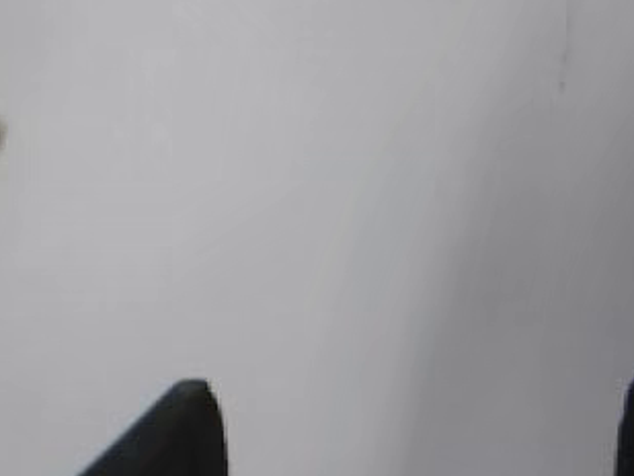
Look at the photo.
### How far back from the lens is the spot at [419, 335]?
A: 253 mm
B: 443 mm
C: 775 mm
A

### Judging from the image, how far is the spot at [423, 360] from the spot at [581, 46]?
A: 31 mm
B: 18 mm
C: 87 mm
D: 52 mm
C

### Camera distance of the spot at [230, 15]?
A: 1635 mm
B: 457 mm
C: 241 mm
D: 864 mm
C

